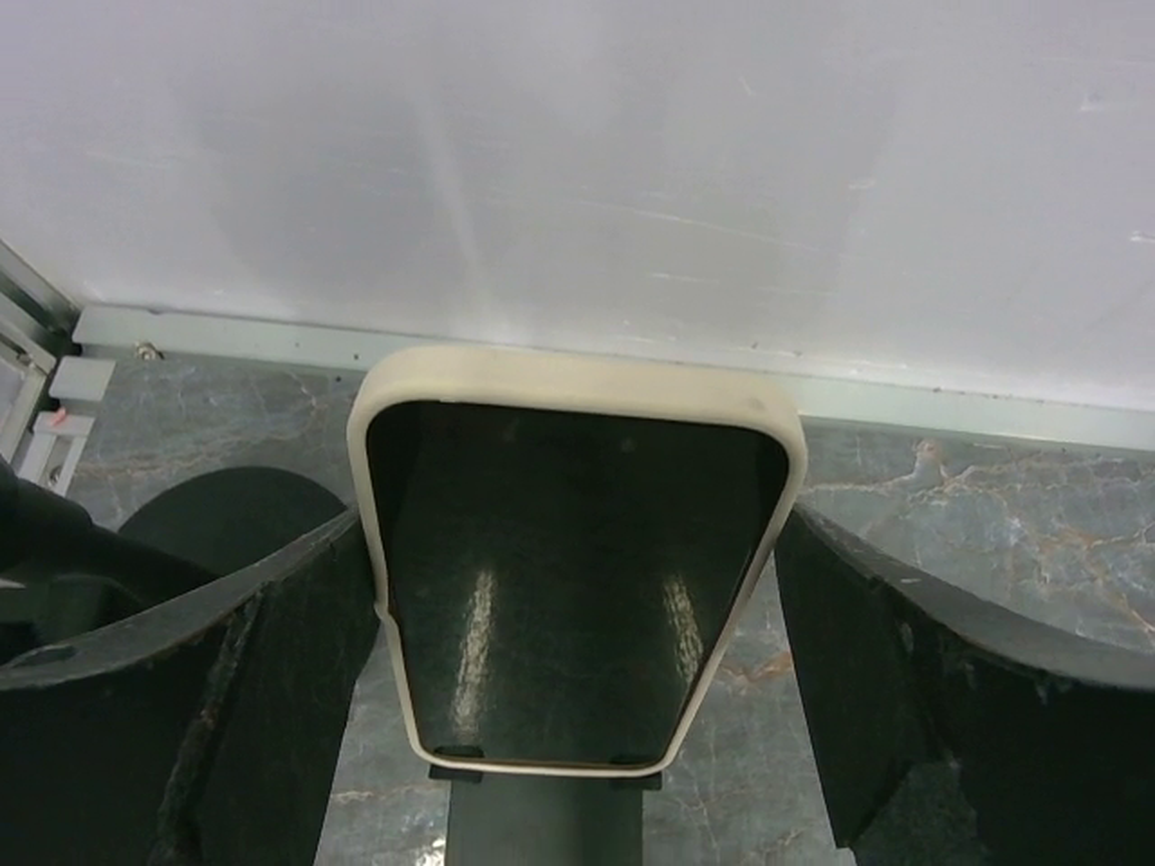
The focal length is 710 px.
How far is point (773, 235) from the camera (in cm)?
26.5
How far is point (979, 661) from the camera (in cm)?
7.3
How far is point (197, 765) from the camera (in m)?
0.08
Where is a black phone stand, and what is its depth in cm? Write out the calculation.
Location: (542, 821)
Edges: (448, 816), (641, 822)
Size in the image = √((641 - 448)² + (822 - 816)²) = 193 px
Actual size ≈ 6.9 cm
Distance from the camera = focal length × actual size / size in the image = 710 × 6.9 / 193 = 25.4 cm
